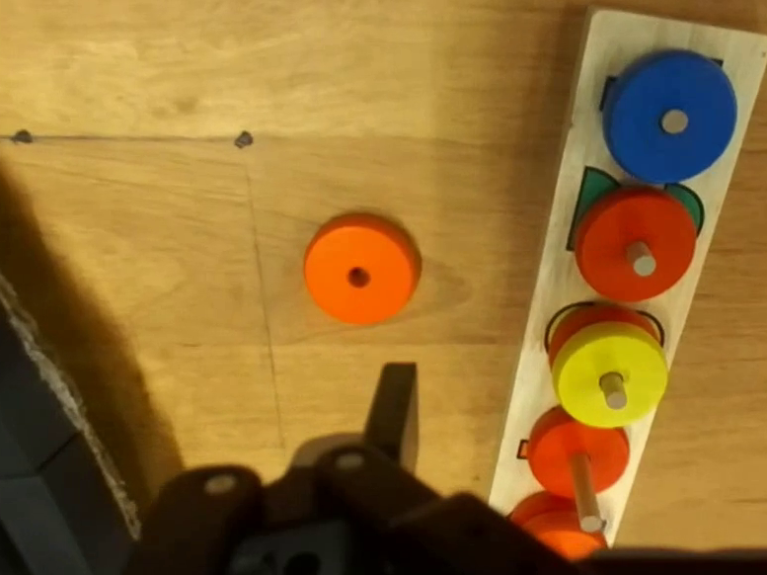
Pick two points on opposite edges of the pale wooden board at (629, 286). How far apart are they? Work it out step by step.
Physical span ≈ 5.4 cm
Edges: (539, 264), (691, 301)
Span in pixels = √((691 − 539)² + (301 − 264)²) = 156 px
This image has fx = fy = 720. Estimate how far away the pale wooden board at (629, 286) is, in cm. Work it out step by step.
Distance = focal length × physical span ÷ span in pixels = 720 × 5.4 ÷ 156 = 24.9 cm
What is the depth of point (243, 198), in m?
0.239
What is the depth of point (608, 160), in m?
0.223
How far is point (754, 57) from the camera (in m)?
0.212
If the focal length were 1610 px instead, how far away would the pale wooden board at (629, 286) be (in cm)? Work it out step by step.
Distance = focal length × physical span ÷ span in pixels = 1610 × 5.4 ÷ 156 = 55.7 cm
